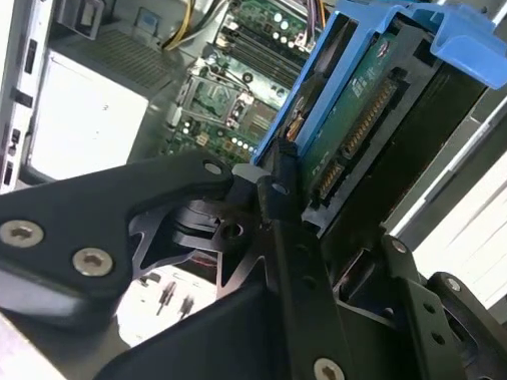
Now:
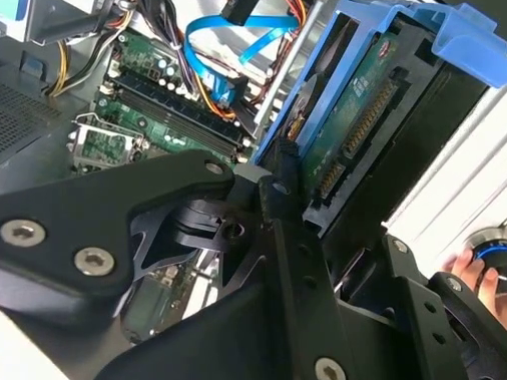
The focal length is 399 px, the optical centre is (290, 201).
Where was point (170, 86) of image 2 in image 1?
[283, 39]
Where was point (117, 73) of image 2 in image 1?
[236, 26]
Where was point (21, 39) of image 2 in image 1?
out of view
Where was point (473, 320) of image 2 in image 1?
on the gripper
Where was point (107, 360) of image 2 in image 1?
on the gripper
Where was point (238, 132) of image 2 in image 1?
hidden
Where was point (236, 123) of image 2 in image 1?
hidden
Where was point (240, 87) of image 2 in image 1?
hidden
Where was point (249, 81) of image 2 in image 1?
hidden
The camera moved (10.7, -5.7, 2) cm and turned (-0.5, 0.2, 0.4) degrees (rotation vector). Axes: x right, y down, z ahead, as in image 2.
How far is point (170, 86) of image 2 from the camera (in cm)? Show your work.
In image 1: (283, 39)
Lens distortion: small
Corrected for the turn = (283, 39) rotated by (0.5, -0.2, -0.4) degrees = (280, 35)
Shift in x = 280 − 170 = 110 px
Pixels from centre = 280 − 290 = -10 px
Depth = (focal length × move right − pixels from centre × move ahead) ÷ shift = (399 × 10.7 − (-10) × 2) ÷ 110 = (4269.3 − (-20)) ÷ 110 = 4289.3 ÷ 110 = 39.0 cm
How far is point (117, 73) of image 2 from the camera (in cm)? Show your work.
In image 1: (236, 26)
Lens distortion: small
Corrected for the turn = (236, 26) rotated by (0.5, -0.2, -0.4) degrees = (233, 22)
Shift in x = 233 − 117 = 116 px
Pixels from centre = 233 − 290 = -57 px
Depth = (focal length × move right − pixels from centre × move ahead) ÷ shift = (399 × 10.7 − (-57) × 2) ÷ 116 = (4269.3 − (-114)) ÷ 116 = 4383.3 ÷ 116 = 37.8 cm
